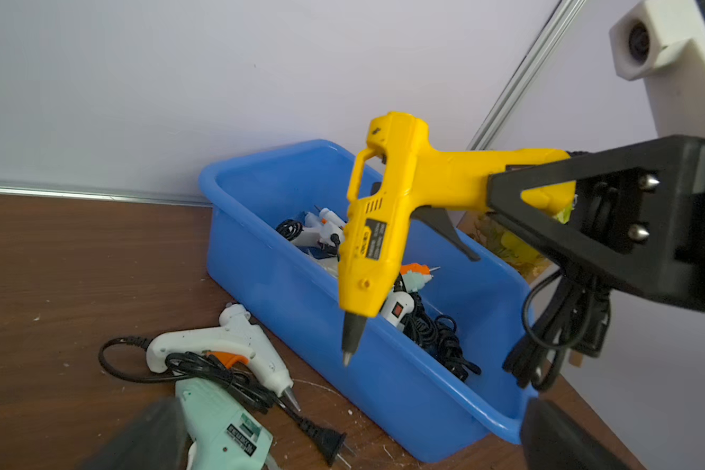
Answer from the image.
<question>Suppose a cable pulls the white glue gun @ (237, 337) and the yellow glue gun @ (431, 180) toward the lens at the same speed. Does the white glue gun @ (237, 337) arrive first?</question>
<answer>no</answer>
<question>If you walked around to the far side and faced the camera, would the yellow glue gun @ (431, 180) be on your right or left relative to the white glue gun @ (237, 337)?</question>
<answer>left</answer>
<question>A time-of-flight sensor at the camera times light round trips. Which gives the shorter round trip: the white glue gun @ (237, 337) or the yellow glue gun @ (431, 180)?</question>
<answer>the yellow glue gun</answer>
<question>If the yellow glue gun @ (431, 180) shifted slightly right in the frame, would the horizontal distance between the yellow glue gun @ (431, 180) and the white glue gun @ (237, 337) shrink?</question>
<answer>no</answer>
<question>Calling sorted(objects, key=lambda o: o.y) on pixel coordinates with y pointing down, which is last, the white glue gun @ (237, 337) or the yellow glue gun @ (431, 180)?</question>
<answer>the white glue gun</answer>
<question>If the photo were read like a map with north at the top, which of the yellow glue gun @ (431, 180) or the white glue gun @ (237, 337) would be further north?</question>
<answer>the yellow glue gun</answer>
